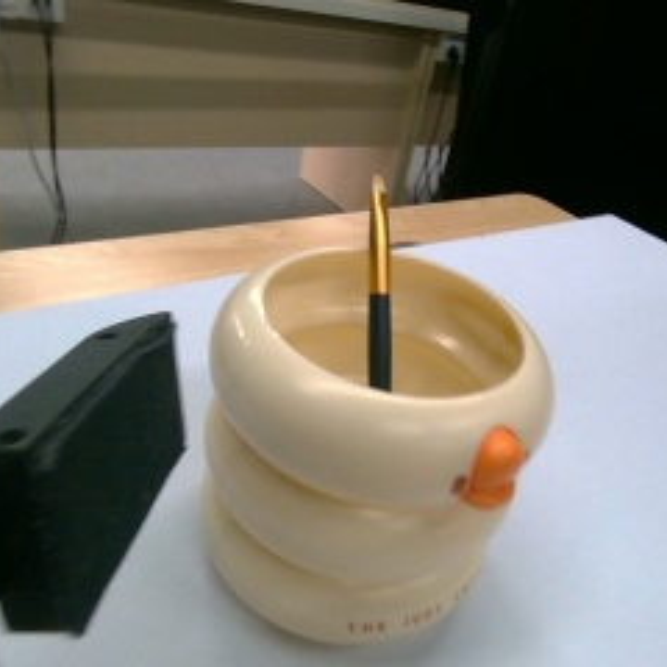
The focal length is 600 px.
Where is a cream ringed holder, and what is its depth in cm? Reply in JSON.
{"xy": [376, 446], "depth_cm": 14.3}
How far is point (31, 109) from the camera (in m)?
1.247
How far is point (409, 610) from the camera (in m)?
0.179
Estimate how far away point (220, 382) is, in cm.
16.0
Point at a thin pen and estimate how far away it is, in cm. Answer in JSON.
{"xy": [379, 284], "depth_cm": 19.5}
